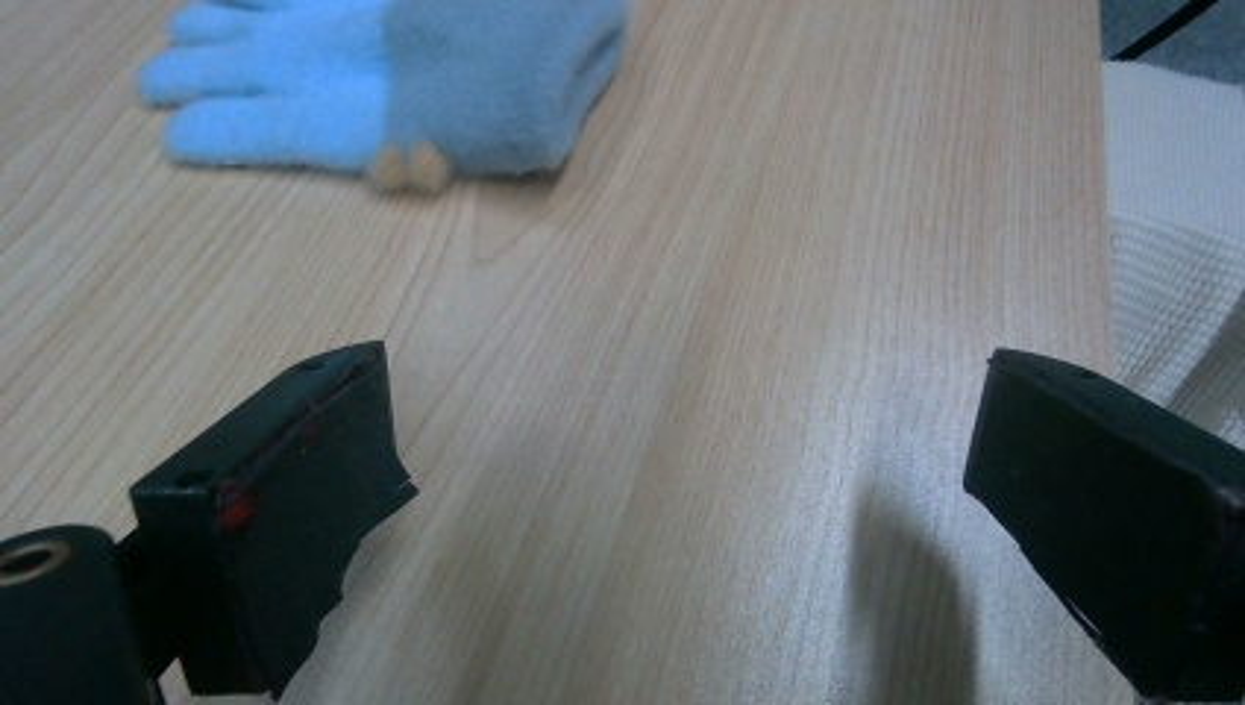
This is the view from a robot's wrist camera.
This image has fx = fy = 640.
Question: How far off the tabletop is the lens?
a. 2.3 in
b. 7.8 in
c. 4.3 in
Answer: c

